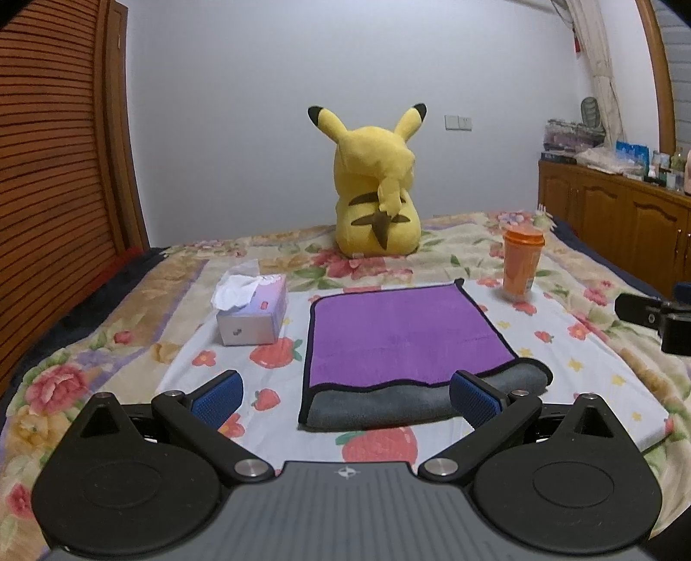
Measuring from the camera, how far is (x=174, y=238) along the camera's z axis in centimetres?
179.2

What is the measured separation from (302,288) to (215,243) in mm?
507

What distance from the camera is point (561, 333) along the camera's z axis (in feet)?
1.475

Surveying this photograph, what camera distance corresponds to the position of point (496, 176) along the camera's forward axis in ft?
5.770

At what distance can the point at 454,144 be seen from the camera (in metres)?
1.669

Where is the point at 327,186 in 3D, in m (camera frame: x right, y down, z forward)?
(-0.122, -0.633, 1.738)

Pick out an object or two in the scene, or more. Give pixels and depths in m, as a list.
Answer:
- purple towel [402,332]: 0.488 m

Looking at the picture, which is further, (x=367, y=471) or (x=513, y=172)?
(x=513, y=172)

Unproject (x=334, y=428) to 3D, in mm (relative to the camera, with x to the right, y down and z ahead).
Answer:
(-16, 141, 329)

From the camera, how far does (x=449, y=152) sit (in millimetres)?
1687

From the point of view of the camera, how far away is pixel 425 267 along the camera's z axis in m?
0.770

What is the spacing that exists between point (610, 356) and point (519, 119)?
1830 millimetres

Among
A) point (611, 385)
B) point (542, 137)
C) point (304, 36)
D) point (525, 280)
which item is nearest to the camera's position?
point (611, 385)

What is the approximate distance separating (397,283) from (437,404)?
15.96 inches

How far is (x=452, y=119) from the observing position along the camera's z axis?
5.234ft

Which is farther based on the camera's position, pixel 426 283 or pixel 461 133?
pixel 461 133

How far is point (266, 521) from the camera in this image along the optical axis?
0.044 m

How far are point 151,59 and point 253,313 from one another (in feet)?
6.451
